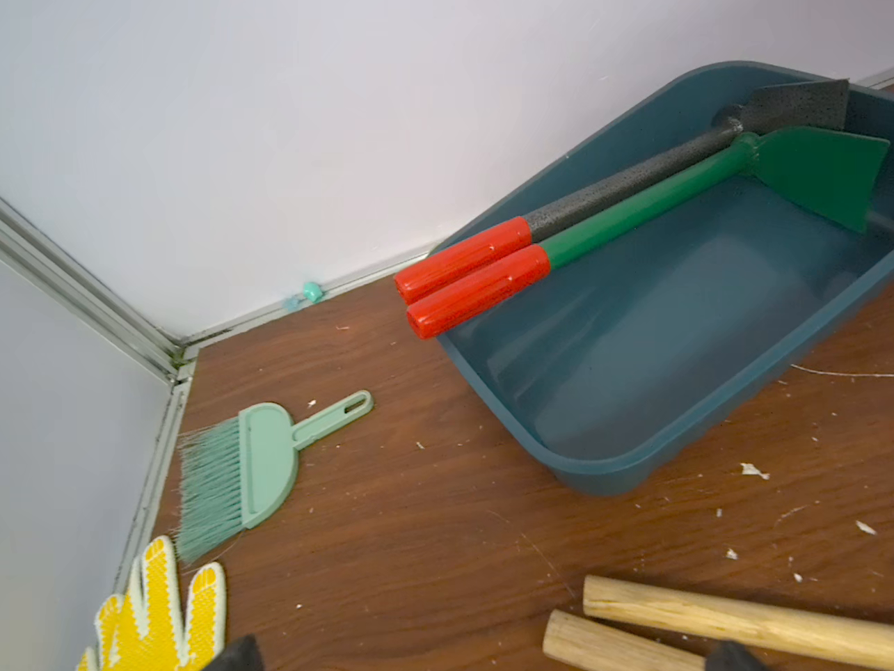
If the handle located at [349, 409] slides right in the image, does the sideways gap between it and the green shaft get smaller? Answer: yes
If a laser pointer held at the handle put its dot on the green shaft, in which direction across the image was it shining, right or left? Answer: right
